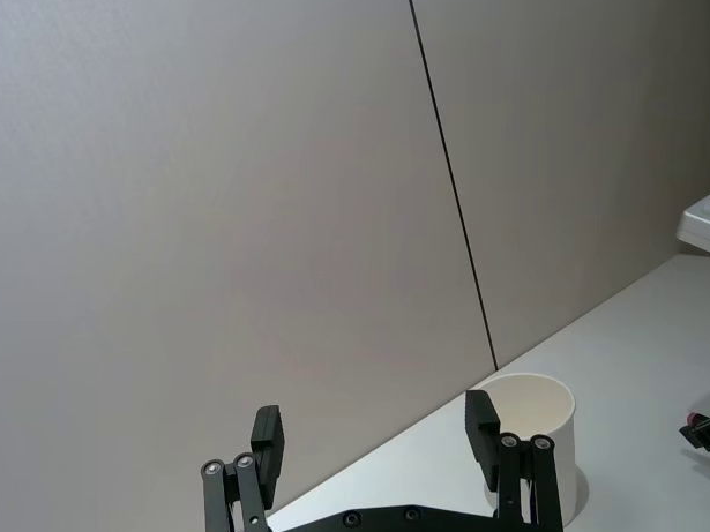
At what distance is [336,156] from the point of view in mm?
479

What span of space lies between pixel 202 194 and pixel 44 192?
0.124 metres

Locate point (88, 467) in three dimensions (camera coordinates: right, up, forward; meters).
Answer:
(-0.240, -0.182, 0.407)

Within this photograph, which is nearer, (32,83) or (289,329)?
(32,83)

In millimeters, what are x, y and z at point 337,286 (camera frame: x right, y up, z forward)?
(-19, -23, 500)

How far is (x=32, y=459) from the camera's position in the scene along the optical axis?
383 mm

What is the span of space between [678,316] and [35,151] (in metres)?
0.764

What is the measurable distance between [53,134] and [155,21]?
12.8cm

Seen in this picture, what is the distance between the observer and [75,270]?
14.96 inches

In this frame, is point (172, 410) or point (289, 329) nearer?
point (172, 410)

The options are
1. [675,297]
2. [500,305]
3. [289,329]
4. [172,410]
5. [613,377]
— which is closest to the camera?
[172,410]

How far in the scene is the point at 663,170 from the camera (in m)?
0.728

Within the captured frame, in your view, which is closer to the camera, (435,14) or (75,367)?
(75,367)

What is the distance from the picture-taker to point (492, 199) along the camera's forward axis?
581 millimetres

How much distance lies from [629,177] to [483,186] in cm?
29.0

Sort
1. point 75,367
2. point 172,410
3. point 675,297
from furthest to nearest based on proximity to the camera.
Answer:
point 675,297, point 172,410, point 75,367

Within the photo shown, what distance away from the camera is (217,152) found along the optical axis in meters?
0.423

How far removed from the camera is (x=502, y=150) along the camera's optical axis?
0.577m

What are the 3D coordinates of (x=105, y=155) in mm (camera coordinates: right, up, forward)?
(-210, 93, 380)

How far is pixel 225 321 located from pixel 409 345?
22.5cm

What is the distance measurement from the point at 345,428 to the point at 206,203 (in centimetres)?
29.9

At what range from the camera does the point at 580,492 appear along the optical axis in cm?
41.3

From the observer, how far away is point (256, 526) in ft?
0.459
